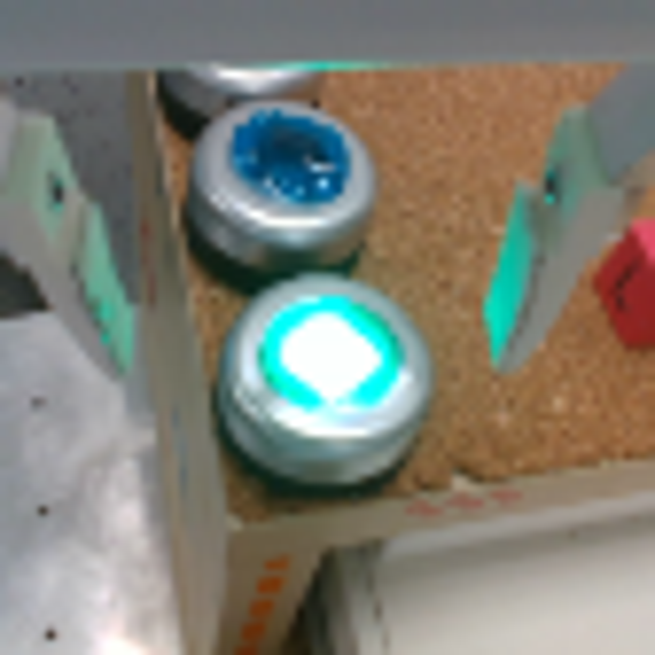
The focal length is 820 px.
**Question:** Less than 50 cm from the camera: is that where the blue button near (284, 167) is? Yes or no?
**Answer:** Yes.

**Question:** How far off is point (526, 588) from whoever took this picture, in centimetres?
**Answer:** ~37.0 cm.

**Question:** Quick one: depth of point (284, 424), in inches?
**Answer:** ~9.6 in.

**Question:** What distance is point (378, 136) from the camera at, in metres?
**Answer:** ~0.370 m.

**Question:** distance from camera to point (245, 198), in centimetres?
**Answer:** ~28.3 cm.

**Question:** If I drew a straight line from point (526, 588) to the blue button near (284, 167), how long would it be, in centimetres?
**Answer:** ~21.8 cm.

